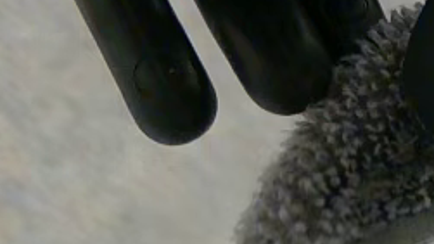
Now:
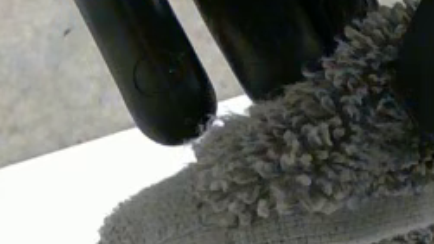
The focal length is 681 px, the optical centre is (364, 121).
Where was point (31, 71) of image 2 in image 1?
out of view
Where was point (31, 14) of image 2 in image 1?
[93, 210]
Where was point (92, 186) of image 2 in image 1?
out of view
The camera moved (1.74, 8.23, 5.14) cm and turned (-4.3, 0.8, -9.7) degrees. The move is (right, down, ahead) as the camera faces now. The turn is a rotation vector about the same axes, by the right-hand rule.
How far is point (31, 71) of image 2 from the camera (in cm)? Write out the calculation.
Same point in image 1: out of view, so can't triangulate
Depth by eye ≈ 58.6 cm
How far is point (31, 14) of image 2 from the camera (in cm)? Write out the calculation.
Same point in image 1: (93, 210)
Lens distortion: small
Without the rotation = (93, 210) rotated by (4.3, -0.8, 9.7) degrees = (76, 111)
Shift in y = 111 - 14 = 97 px
Pixels from centre = 111 - 121 = -10 px
Depth = (focal length * move down - pixels from centre * move ahead) / shift = (681 * 8.23 - (-10) * 5.14) / 97 = (5604.63 - (-51.4)) / 97 = 5656.03 / 97 = 58.3 cm
